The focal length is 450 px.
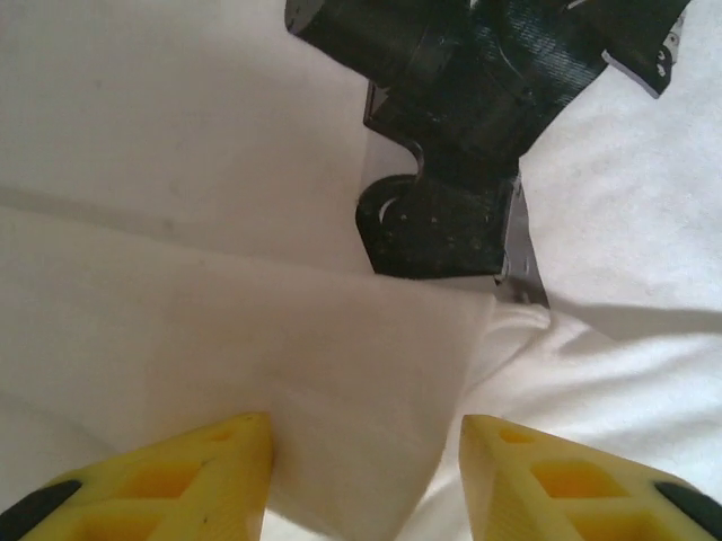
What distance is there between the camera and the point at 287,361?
0.11 meters

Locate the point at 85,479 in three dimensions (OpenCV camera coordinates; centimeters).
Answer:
(-4.0, 3.0, 6.5)

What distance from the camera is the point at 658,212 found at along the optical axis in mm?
126

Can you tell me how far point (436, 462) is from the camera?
111mm

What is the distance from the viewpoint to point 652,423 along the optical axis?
12.7cm

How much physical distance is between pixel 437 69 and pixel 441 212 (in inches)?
1.38

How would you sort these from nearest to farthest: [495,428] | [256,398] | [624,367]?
1. [495,428]
2. [256,398]
3. [624,367]

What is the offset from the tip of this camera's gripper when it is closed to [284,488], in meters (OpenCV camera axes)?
(-0.019, 0.016, 0.010)

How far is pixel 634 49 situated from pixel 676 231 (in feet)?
0.17

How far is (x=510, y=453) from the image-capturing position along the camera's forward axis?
0.239ft

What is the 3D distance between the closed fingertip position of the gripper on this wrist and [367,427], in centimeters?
1.4

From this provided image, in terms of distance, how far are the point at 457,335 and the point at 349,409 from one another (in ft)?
0.11

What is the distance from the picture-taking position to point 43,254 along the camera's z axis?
9.8 cm

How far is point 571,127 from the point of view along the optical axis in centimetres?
12.0

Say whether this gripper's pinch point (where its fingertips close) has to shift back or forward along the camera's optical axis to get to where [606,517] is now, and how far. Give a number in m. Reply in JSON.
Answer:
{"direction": "back", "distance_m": 0.035}

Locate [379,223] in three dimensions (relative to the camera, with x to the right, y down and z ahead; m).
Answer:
(0.005, -0.012, 0.110)

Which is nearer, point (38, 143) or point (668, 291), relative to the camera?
point (38, 143)

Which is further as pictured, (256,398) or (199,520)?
(256,398)

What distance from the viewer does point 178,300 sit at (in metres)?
0.10

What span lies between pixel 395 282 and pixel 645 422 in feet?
0.28

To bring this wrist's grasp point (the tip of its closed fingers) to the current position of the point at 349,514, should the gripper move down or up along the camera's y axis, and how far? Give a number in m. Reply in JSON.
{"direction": "down", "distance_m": 0.023}

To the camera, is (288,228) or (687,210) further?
(687,210)

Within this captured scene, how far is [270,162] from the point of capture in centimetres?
10.6

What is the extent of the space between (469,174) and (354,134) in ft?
0.10

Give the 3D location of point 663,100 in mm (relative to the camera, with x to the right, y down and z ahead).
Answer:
(87, -49, 125)

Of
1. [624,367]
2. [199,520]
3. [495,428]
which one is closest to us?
[199,520]
